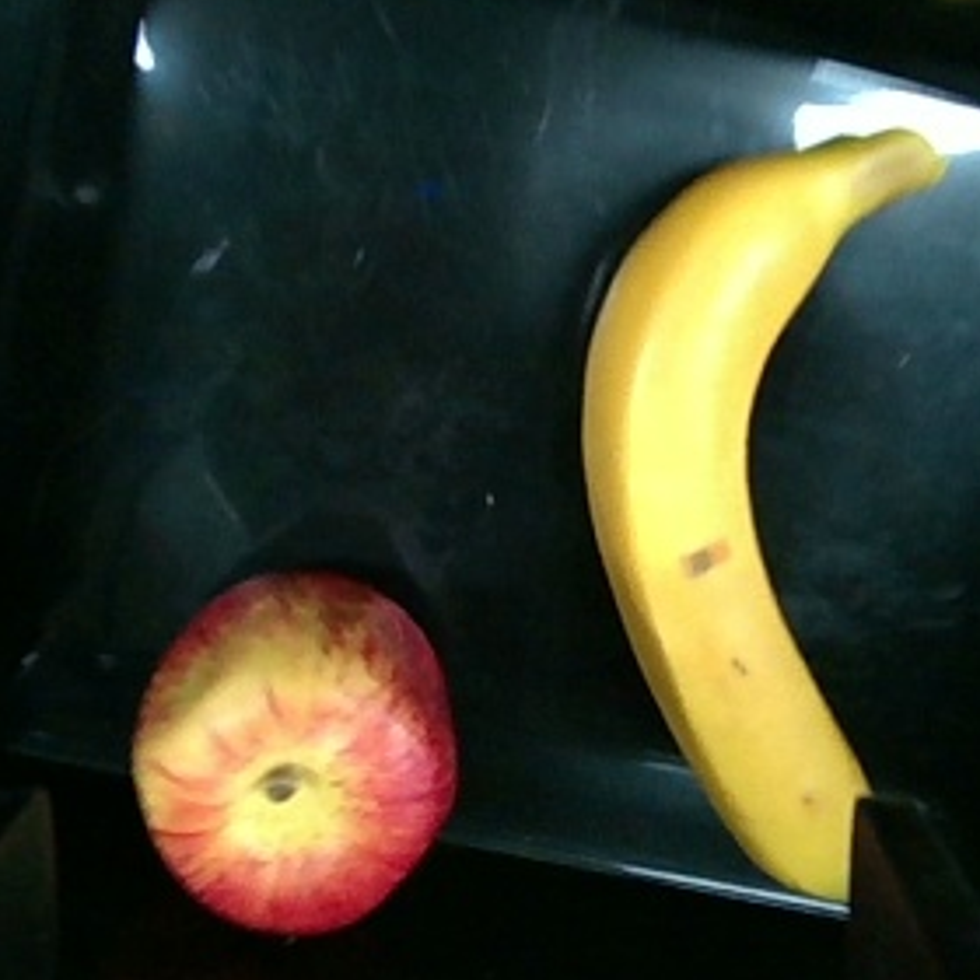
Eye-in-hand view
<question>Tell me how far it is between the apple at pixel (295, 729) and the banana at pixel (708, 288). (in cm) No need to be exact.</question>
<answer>Looks like 13 cm.</answer>
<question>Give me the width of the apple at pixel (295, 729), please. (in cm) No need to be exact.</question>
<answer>Around 7 cm across.</answer>
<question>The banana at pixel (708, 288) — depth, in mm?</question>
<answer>Maybe 293 mm.</answer>
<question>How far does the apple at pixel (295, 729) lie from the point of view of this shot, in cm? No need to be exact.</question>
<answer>About 27 cm from the camera.</answer>
